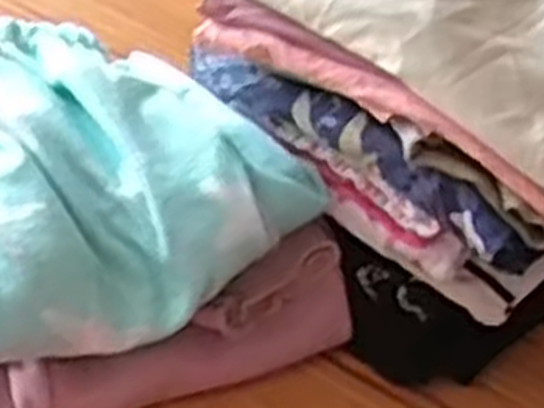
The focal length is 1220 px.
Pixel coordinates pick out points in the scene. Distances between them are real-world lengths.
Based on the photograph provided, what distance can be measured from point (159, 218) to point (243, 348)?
95 mm

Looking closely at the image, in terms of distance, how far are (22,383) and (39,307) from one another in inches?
2.19

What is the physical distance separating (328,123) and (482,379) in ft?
0.62

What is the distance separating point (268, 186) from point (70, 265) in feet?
0.38

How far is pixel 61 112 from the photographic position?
72.4 centimetres

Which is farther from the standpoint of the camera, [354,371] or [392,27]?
[354,371]

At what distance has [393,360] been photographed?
75.2cm

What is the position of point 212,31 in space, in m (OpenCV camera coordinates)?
(-0.034, -0.099, 0.699)

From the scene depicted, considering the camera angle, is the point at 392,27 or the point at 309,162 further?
the point at 309,162

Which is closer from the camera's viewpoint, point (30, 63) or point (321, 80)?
point (321, 80)

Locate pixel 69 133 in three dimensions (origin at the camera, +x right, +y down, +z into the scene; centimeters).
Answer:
(-11.7, -4.1, 71.5)

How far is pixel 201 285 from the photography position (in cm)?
67.9

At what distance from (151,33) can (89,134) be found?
1.116 feet

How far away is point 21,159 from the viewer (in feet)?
2.31

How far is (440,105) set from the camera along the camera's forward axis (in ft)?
2.09

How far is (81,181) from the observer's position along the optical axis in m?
0.70

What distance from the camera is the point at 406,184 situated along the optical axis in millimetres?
661

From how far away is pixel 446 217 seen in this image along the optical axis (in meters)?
0.66

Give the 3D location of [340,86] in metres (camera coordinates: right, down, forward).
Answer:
(0.038, -0.065, 0.669)

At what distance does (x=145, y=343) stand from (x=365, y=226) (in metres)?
0.14

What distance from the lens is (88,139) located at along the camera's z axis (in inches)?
28.06
